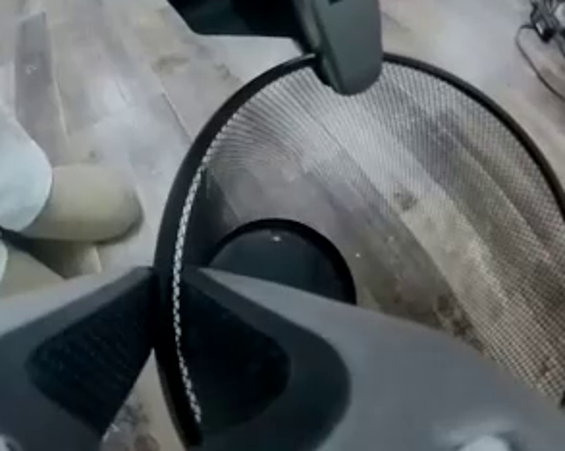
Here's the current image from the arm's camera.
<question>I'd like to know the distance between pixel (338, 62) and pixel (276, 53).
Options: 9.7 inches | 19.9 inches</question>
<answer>19.9 inches</answer>
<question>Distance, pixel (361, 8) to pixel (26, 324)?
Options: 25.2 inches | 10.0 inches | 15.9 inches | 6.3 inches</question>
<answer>6.3 inches</answer>
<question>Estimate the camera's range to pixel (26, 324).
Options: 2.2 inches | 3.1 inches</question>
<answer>2.2 inches</answer>
